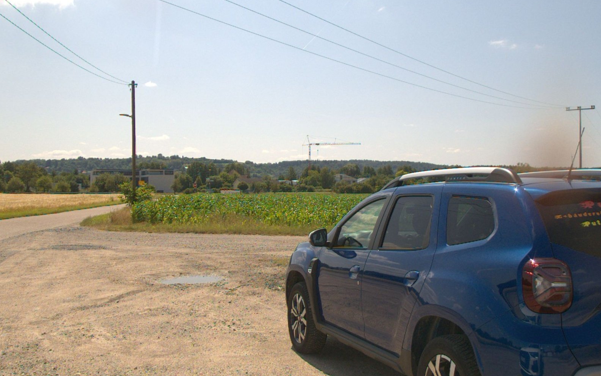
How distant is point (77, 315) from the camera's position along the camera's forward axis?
769 cm

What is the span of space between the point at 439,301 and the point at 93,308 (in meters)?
5.70

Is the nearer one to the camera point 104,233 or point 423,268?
point 423,268

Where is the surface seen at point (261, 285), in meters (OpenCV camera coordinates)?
(-0.64, 1.53, 10.00)

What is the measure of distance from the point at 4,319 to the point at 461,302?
239 inches

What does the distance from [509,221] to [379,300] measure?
1.43 meters

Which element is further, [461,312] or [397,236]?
[397,236]

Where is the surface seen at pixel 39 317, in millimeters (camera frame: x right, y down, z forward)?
(-3256, 1537, 7593)

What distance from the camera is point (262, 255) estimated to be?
14.4m

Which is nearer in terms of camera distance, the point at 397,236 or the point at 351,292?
the point at 397,236

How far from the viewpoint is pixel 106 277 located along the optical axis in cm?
1087

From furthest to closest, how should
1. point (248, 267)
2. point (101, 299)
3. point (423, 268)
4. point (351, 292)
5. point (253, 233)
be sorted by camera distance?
point (253, 233) > point (248, 267) > point (101, 299) > point (351, 292) > point (423, 268)

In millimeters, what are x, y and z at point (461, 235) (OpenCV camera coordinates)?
(1013, 284, 3858)

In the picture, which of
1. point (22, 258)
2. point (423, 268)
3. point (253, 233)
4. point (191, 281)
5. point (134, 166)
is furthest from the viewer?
point (134, 166)

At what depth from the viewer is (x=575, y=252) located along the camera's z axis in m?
3.18

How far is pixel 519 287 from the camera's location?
3257mm

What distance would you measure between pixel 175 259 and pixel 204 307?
17.7 feet

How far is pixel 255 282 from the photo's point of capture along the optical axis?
10.4 m

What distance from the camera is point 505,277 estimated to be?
3.35m

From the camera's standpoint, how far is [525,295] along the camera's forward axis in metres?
3.22

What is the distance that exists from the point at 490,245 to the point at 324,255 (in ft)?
8.14

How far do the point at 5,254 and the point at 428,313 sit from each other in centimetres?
1258

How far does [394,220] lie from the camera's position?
4829 millimetres
